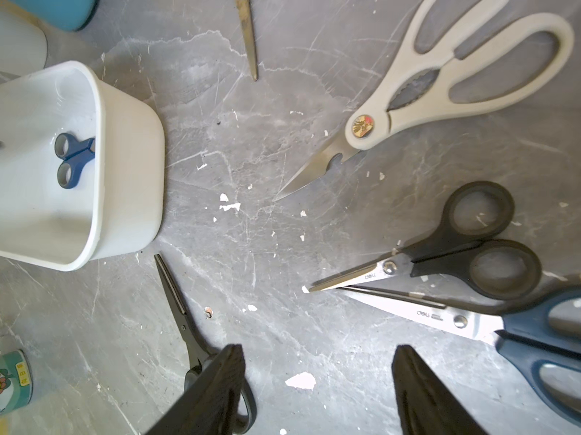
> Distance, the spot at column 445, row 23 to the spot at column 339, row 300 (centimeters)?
18.8 cm
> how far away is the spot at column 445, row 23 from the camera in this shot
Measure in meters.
0.150 m
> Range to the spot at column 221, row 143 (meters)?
0.233 m
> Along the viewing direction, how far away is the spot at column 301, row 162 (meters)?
0.196 m
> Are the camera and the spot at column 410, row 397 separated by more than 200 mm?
no
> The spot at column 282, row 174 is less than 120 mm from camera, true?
no
